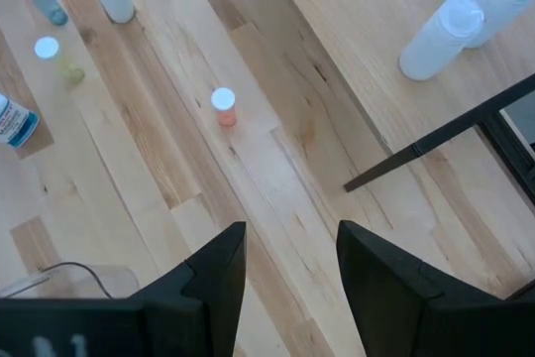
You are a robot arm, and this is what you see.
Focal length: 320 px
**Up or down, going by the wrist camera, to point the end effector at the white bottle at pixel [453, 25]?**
Up.

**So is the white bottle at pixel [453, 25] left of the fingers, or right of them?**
Right.

